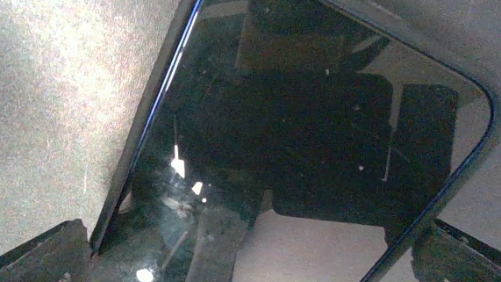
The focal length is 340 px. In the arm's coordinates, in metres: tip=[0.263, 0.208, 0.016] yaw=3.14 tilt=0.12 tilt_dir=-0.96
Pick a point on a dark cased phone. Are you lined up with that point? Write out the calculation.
Dark cased phone: at (298, 143)
Where the gripper would land: (252, 225)
Gap right in the picture: about 0.012 m
Gap up in the picture: about 0.026 m
Picture right, in the arm's axes = (cos(yaw), sin(yaw)) = (cos(3.14), sin(3.14)) = (-1.000, 0.002)
Picture up, in the arm's axes = (-sin(yaw), cos(yaw)) = (-0.002, -1.000)
Move = gap right * picture right + gap up * picture up = 0.012 * (-1.000, 0.002) + 0.026 * (-0.002, -1.000) = (-0.012, -0.026) m
New position = tip + move = (0.263, 0.208) + (-0.012, -0.026) = (0.251, 0.182) m
Distance to move = sqrt((-0.012)^2 + (-0.026)^2) = 0.029 m
Lined up (within 0.02 m)? 0.029 >= 0.02, so no
